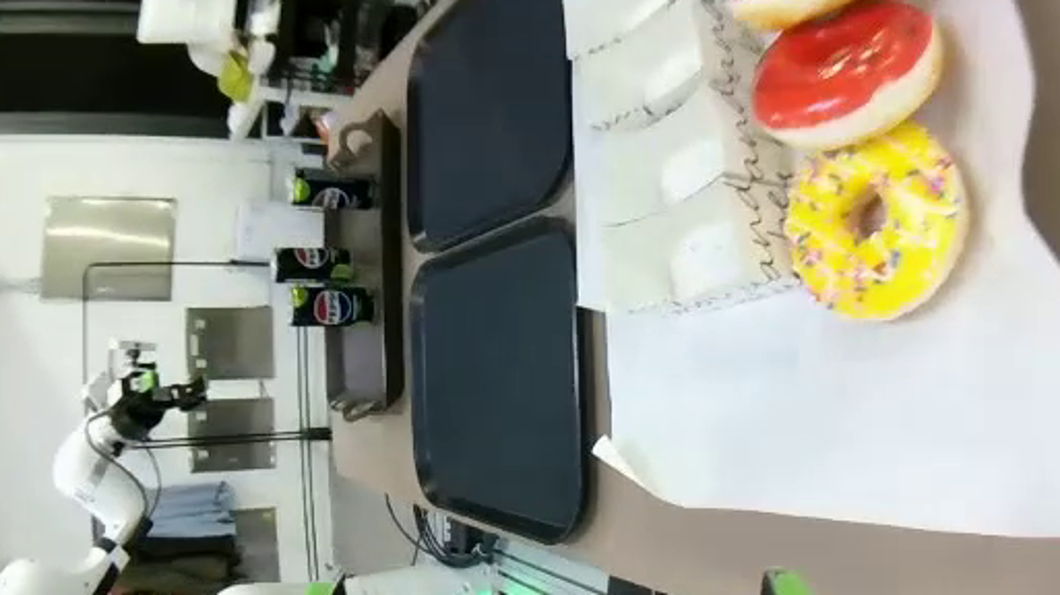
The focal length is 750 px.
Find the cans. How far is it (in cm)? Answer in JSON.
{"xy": [325, 259], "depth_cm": 103.3}
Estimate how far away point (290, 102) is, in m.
3.163
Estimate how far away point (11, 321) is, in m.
3.160
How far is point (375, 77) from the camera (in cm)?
100.6
